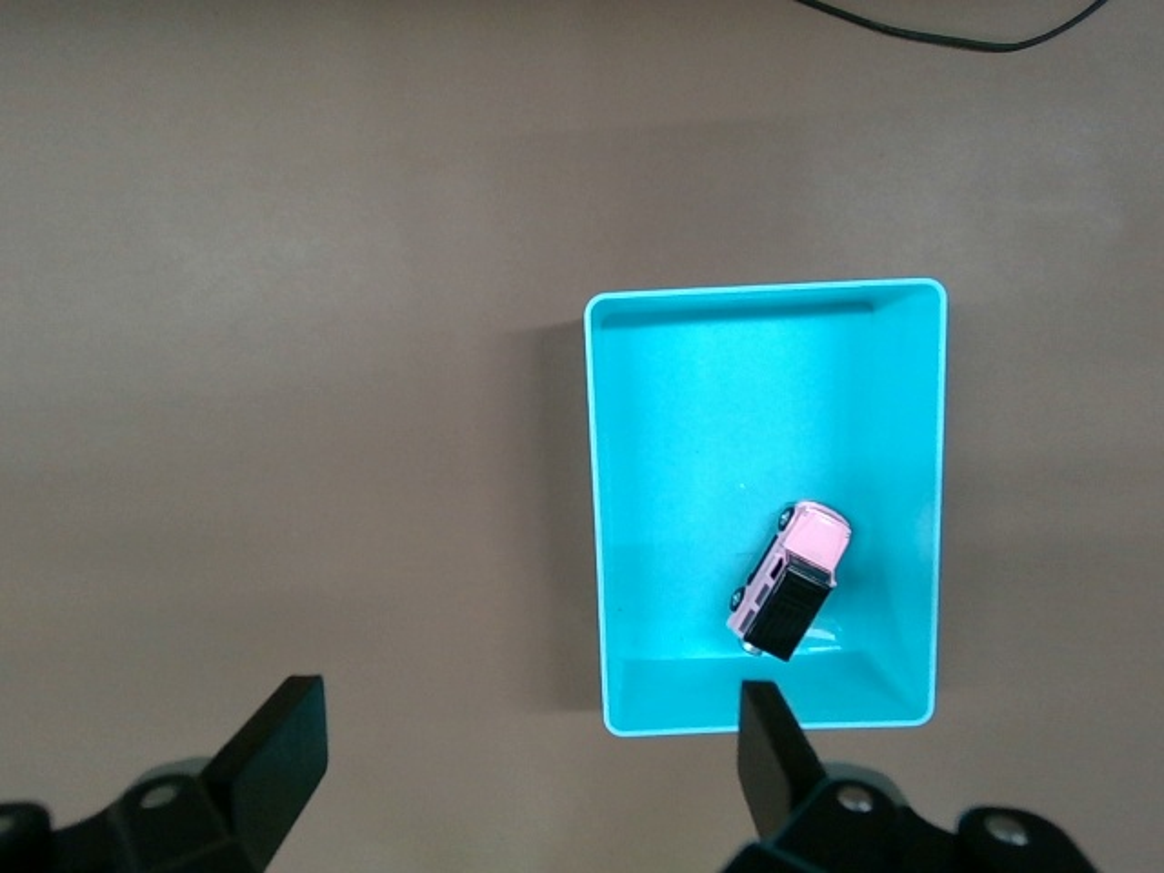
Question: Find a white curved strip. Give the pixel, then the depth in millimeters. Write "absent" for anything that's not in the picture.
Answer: absent

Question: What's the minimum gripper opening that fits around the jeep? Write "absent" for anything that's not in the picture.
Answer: Looks like 57 millimeters.

